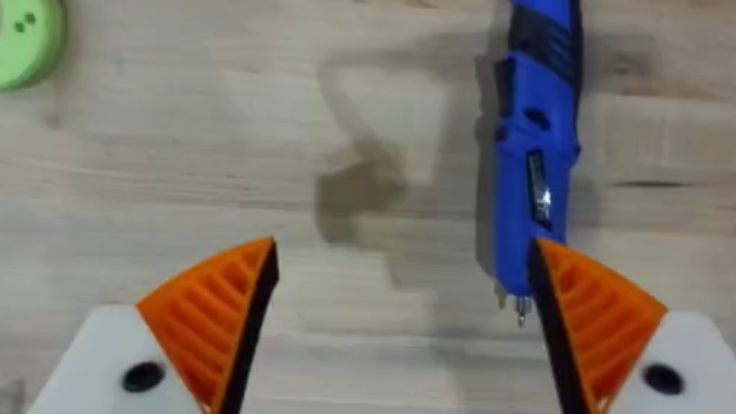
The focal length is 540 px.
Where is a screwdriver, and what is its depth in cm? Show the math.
Location: (534, 147)
Opposite edges: (496, 155), (577, 155)
Apparent size = 577 − 496 = 81 px
True size ≈ 5.1 cm
Depth = focal length × true size ÷ apparent size = 540 × 5.1 ÷ 81 = 34.0 cm
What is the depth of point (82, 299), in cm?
38.3
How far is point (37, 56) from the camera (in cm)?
32.9
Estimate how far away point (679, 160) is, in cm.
37.7
